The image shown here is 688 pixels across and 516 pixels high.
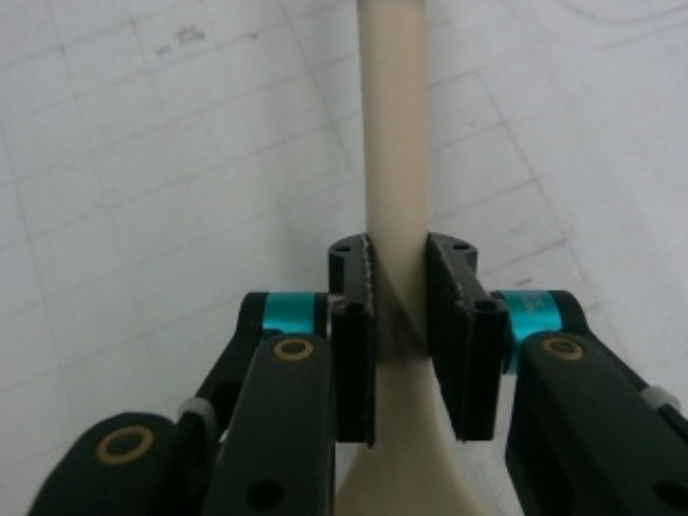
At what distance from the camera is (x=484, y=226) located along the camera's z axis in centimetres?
13.2

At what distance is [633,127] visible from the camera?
137 millimetres

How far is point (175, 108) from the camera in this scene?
0.470ft

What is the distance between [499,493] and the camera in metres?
0.099

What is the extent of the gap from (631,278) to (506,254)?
1.37 inches

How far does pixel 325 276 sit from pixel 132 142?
72 mm

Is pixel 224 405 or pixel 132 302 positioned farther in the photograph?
pixel 132 302

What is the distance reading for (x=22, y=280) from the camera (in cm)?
13.3

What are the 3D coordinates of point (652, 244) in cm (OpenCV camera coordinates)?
(8.7, -0.4, 13.0)

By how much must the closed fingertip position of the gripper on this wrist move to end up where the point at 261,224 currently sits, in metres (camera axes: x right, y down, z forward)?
(-0.034, -0.016, 0.022)

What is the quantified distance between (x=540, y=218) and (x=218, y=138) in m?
0.097

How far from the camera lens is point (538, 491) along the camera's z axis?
6.3 cm

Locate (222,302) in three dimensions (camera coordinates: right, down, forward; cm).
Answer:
(-3.4, 1.2, 13.0)

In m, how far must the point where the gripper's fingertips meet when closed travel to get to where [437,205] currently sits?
0.035

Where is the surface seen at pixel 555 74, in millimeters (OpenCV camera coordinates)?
(65, -57, 142)

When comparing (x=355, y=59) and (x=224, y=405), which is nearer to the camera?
(x=224, y=405)

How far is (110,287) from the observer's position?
13.2 centimetres

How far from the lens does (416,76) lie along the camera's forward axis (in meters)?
0.091

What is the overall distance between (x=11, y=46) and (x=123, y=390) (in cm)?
11.6

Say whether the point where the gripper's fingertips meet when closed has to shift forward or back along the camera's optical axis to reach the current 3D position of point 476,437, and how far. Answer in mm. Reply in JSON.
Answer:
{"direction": "back", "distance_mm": 33}

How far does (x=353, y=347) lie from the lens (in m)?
0.075

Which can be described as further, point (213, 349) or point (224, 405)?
point (213, 349)

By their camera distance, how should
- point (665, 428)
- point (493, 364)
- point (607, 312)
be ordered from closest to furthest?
point (665, 428)
point (493, 364)
point (607, 312)

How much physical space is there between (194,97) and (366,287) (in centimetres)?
9.6

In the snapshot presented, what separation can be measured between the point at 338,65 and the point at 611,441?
128 millimetres

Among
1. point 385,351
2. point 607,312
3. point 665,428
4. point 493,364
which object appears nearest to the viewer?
point 665,428

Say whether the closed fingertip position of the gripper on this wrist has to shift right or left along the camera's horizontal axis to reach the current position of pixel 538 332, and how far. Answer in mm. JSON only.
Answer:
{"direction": "right", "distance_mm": 19}
